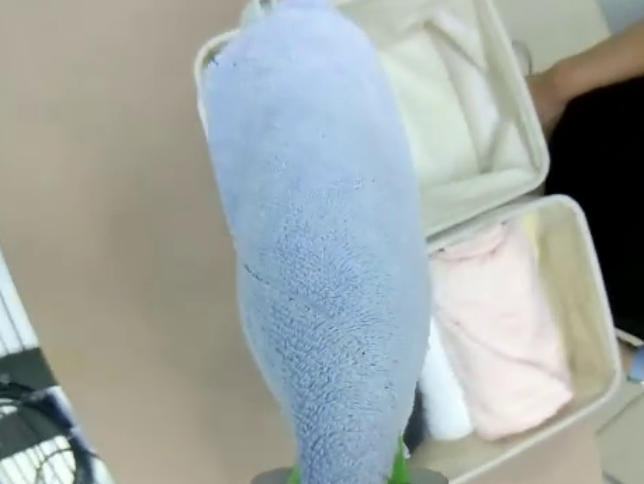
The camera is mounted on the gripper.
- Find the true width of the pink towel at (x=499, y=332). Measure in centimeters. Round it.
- approx. 11 centimetres
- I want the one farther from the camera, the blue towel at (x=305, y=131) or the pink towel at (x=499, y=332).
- the pink towel
